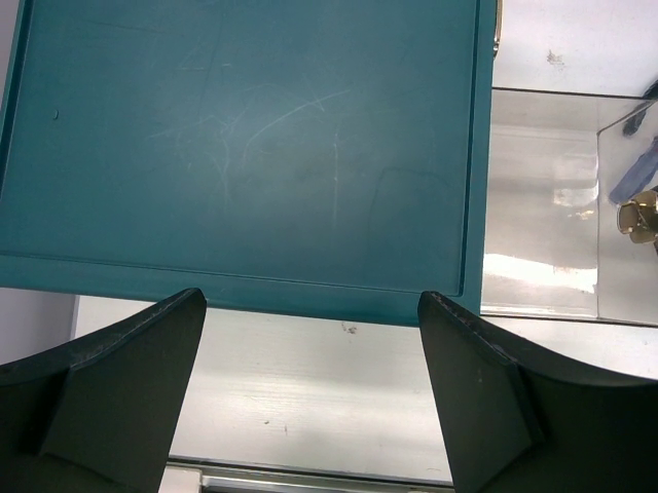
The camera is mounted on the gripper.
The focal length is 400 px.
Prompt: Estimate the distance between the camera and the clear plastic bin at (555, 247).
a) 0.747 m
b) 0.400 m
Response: b

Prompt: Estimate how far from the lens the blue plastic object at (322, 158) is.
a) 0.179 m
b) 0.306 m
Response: a

